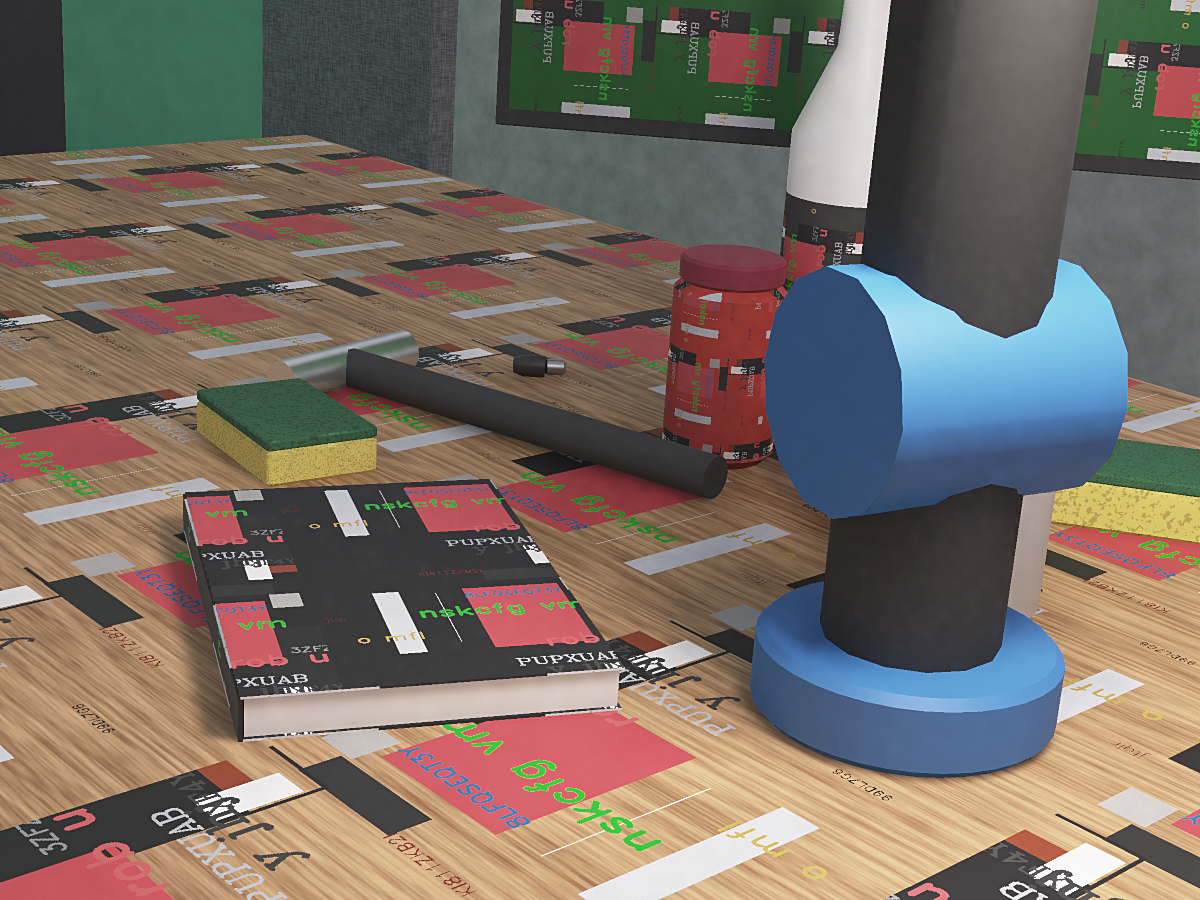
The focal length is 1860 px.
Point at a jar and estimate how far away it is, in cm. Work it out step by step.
Pixel: (722, 351)
Edge pixels: (715, 453), (734, 245)
Apparent span = √((734 − 715)² + (453 − 245)²) = 209 px
Physical span ≈ 12.1 cm
Depth = focal length × physical span / apparent span = 1860 × 12.1 / 209 = 107.7 cm
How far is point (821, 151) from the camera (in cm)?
107.4
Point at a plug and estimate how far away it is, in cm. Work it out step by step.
Pixel: (538, 366)
Edge pixels: (513, 366), (565, 366)
Apparent span = 565 − 513 = 52 px
Physical span ≈ 3.4 cm
Depth = focal length × physical span / apparent span = 1860 × 3.4 / 52 = 121.6 cm
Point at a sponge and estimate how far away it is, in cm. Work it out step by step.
Pixel: (286, 431)
Edge pixels: (210, 440), (369, 422)
Apparent span = √((369 − 210)² + (440 − 422)²) = 160 px
Physical span ≈ 9.5 cm
Depth = focal length × physical span / apparent span = 1860 × 9.5 / 160 = 110.4 cm
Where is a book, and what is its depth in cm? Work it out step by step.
Pixel: (387, 610)
Edge pixels: (206, 617), (567, 587)
Apparent span = √((567 − 206)² + (617 − 587)²) = 362 px
Physical span ≈ 16.2 cm
Depth = focal length × physical span / apparent span = 1860 × 16.2 / 362 = 83.2 cm
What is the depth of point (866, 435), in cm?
71.0
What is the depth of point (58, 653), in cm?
80.0
